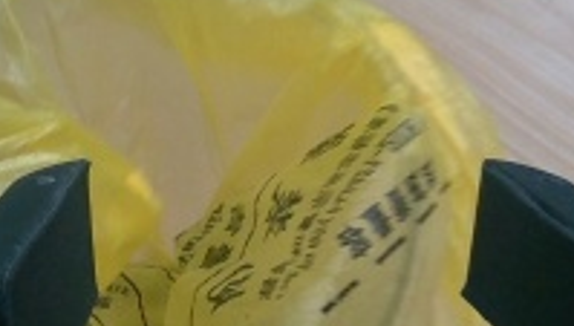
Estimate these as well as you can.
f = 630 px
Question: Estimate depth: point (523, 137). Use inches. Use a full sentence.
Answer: The estimated depth of point (523, 137) from the camera is 13.6 inches.

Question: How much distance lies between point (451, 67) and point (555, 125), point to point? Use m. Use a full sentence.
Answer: From point (451, 67) to point (555, 125) it is 0.068 meters.

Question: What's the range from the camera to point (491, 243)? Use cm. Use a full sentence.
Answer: Measured from the camera, point (491, 243) is 9.6 centimeters away.

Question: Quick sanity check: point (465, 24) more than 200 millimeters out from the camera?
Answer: Yep.

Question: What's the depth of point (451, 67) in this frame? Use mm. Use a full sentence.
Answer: The distance from the camera to point (451, 67) is 383 millimeters.

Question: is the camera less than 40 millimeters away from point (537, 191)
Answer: Nope.

